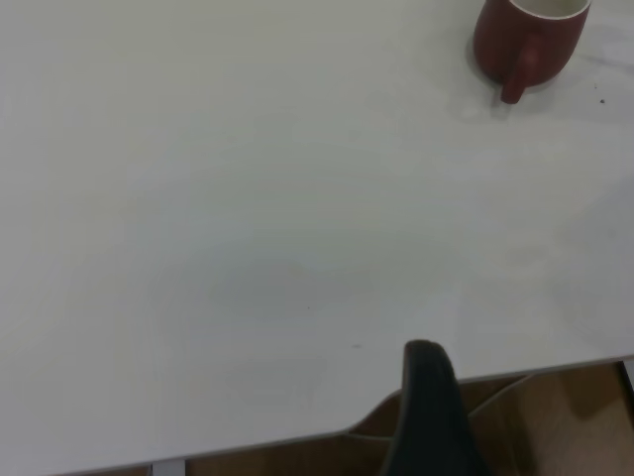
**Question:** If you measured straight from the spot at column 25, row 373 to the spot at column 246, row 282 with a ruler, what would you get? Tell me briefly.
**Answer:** Around 17.4 centimeters, point to point.

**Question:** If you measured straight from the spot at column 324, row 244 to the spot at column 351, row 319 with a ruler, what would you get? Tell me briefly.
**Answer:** Around 6.9 centimeters, point to point.

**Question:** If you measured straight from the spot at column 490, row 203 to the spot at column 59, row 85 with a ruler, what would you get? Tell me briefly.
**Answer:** Around 40.6 centimeters, point to point.

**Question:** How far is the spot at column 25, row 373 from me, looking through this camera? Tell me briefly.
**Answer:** Close to 45.3 centimeters.

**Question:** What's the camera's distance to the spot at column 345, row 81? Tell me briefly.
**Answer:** Somewhere near 57.7 centimeters.

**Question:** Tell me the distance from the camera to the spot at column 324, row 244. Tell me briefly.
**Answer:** That's 50.4 centimeters.

